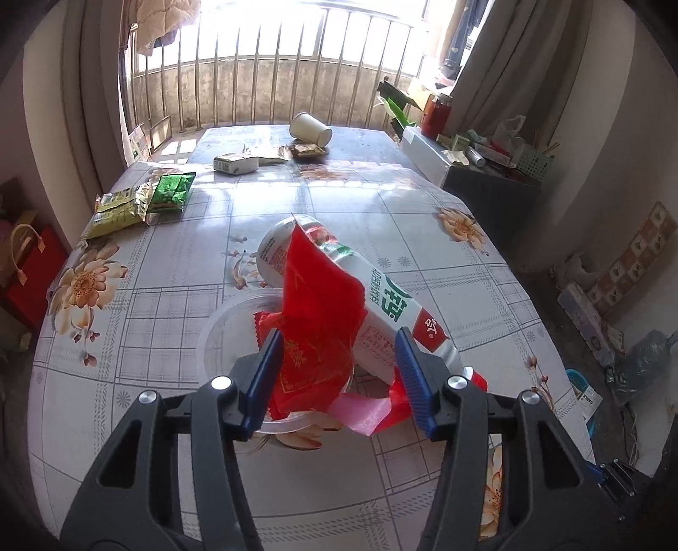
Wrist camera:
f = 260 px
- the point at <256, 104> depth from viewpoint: 159.8 cm
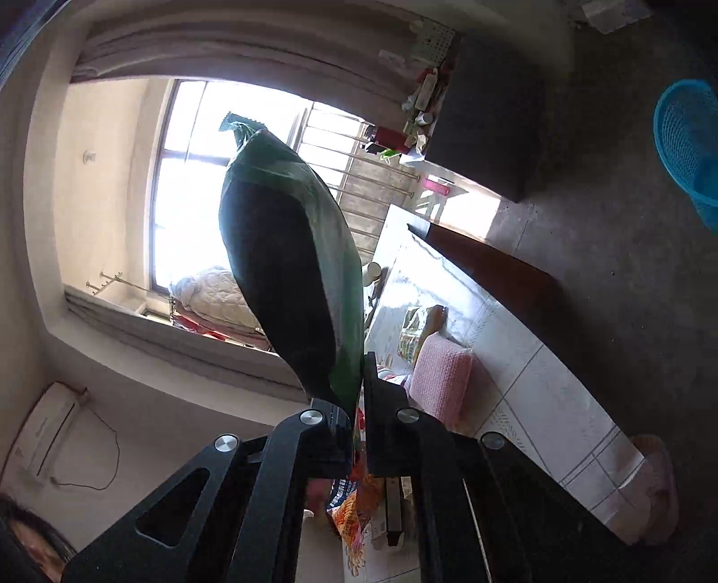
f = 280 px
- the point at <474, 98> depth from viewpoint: 68.5 cm
